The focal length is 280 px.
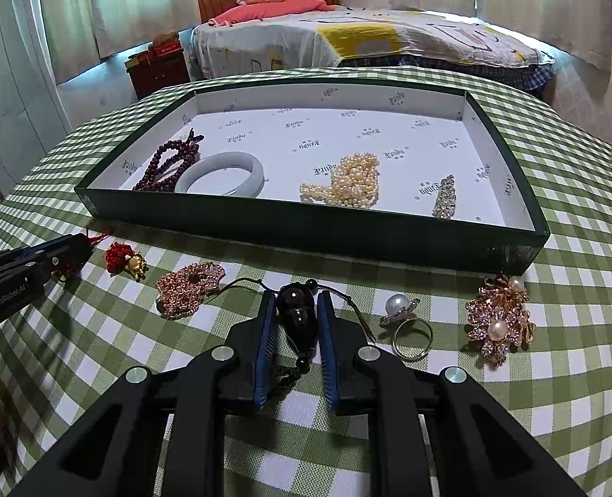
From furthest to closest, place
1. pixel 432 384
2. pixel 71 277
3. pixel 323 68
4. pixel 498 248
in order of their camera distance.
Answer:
pixel 323 68 > pixel 71 277 > pixel 498 248 > pixel 432 384

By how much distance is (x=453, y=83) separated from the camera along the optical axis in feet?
1.296

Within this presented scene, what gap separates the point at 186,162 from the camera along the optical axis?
217mm

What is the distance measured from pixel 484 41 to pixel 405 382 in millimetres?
1261

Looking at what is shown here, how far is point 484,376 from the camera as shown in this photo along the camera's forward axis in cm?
9.7

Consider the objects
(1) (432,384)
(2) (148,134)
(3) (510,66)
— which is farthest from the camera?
(3) (510,66)

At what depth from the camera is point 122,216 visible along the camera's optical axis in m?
0.181

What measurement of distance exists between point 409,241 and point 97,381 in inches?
6.96

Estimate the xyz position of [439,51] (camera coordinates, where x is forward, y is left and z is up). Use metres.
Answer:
(0.582, -0.385, 0.542)

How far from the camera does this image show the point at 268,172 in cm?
20.7

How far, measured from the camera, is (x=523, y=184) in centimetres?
12.8

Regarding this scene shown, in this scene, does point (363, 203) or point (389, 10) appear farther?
point (389, 10)

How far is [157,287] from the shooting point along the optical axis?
14.7 cm

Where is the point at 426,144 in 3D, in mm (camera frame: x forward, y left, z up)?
(216, -106, 89)

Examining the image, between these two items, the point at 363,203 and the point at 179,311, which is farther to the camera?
the point at 363,203

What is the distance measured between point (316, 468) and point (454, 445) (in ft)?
0.196

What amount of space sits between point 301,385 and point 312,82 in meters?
0.284

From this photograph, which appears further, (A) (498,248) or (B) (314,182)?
(B) (314,182)

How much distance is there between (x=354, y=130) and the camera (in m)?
0.241

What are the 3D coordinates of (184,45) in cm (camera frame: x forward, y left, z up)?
(172.0, 99.9, 167.1)

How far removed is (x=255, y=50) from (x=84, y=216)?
0.821 m

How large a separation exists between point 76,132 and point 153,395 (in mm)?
637

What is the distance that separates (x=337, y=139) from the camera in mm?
231
